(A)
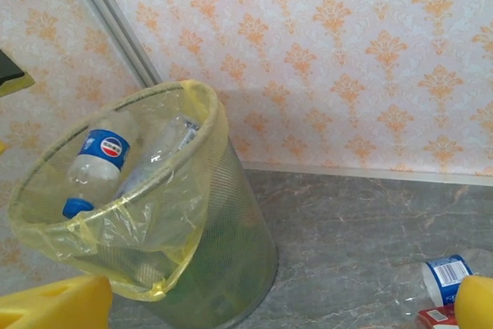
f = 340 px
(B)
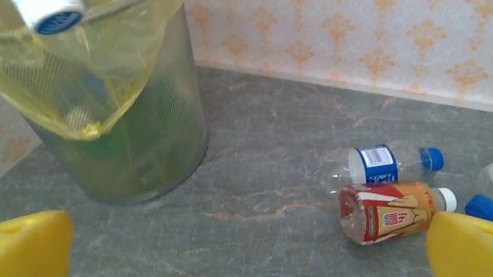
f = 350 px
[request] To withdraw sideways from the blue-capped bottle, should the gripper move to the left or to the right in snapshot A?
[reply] Right
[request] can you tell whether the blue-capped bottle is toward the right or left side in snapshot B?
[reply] Right
